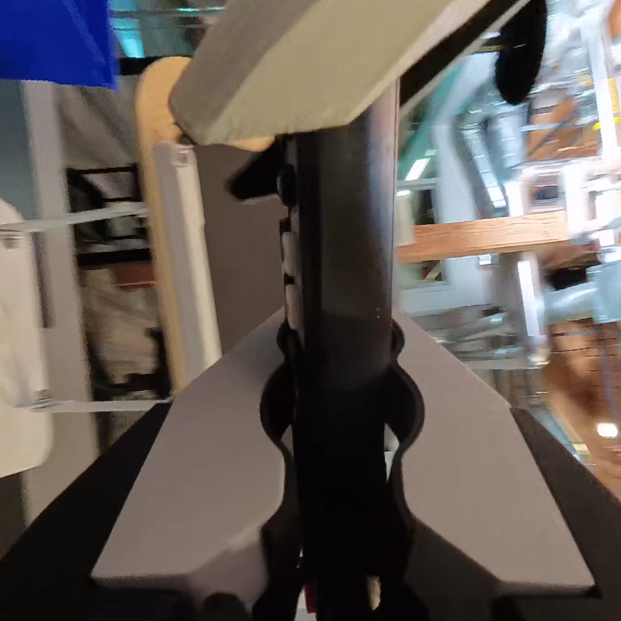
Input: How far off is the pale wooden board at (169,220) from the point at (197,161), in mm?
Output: 53 mm.
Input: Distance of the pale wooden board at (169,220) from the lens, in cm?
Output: 32.3 cm.
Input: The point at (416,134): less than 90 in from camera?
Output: No.
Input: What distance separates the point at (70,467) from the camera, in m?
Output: 0.467 m.
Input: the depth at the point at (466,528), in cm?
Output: 6.6 cm.
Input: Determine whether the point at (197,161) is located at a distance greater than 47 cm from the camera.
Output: No.
